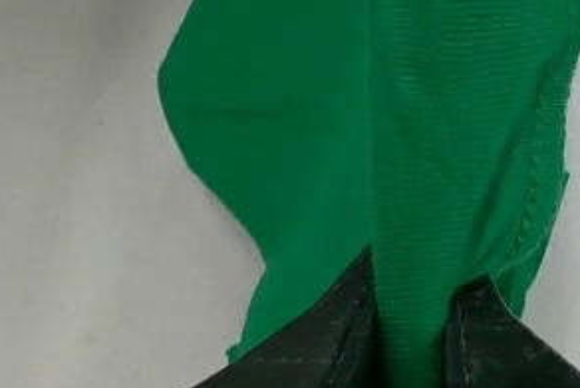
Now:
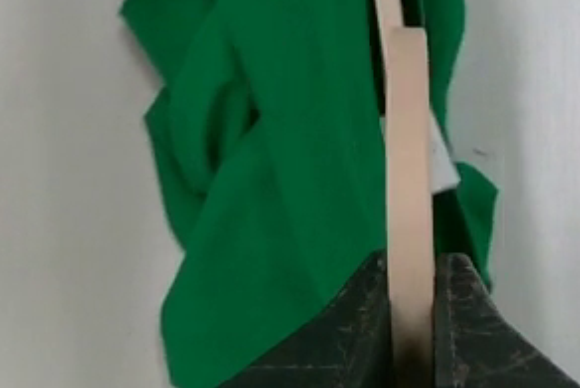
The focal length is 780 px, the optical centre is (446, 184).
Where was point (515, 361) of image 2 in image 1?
on the gripper
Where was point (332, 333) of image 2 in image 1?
on the gripper
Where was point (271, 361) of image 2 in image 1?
on the gripper
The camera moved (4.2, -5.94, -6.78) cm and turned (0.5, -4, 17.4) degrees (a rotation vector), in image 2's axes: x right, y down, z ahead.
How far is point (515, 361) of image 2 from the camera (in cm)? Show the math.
Match in image 1: it moves with the camera, so can't triangulate
Depth ≈ 9.0 cm
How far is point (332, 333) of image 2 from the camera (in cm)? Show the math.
Match in image 1: it moves with the camera, so can't triangulate
Depth ≈ 10.0 cm
